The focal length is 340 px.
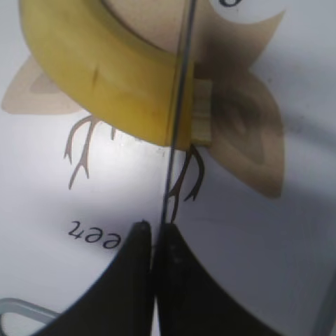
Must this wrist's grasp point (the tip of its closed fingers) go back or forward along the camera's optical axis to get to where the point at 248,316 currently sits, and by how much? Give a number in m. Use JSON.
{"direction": "back", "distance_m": 0.052}

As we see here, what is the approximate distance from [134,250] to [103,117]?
0.06 m

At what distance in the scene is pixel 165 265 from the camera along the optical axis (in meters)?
0.09

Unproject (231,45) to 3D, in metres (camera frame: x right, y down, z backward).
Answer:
(0.027, -0.053, -0.151)

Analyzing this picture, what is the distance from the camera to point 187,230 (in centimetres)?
16.5

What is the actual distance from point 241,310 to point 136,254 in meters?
0.03

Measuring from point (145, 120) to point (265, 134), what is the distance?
5.8 centimetres

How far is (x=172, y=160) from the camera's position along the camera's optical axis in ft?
0.52

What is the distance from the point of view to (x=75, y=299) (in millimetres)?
170

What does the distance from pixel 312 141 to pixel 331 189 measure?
2.4 centimetres

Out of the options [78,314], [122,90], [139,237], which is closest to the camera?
[78,314]

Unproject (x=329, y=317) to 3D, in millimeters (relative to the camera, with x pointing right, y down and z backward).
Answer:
(77, 72, -174)

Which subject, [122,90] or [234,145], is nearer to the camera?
[122,90]

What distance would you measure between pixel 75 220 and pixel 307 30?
0.442ft

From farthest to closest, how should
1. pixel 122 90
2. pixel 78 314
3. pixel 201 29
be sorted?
pixel 201 29 > pixel 122 90 > pixel 78 314

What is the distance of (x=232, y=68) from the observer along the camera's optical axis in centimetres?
15.2

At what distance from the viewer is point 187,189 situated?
0.530ft

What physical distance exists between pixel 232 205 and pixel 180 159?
0.106ft

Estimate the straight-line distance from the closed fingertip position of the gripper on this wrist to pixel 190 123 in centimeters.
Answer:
5.1

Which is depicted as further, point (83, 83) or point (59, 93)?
point (59, 93)

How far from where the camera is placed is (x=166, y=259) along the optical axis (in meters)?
0.09

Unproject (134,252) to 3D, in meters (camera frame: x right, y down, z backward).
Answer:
(-0.009, 0.023, -0.095)

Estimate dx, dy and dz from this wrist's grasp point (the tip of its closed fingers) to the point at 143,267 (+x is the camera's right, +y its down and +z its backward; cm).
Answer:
(-0.1, -0.4, 3.3)

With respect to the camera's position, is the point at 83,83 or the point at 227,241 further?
the point at 227,241

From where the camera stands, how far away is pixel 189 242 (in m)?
0.17

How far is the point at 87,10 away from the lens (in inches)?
4.86

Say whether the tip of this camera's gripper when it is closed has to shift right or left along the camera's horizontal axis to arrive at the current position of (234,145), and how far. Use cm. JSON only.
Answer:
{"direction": "right", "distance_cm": 3.5}
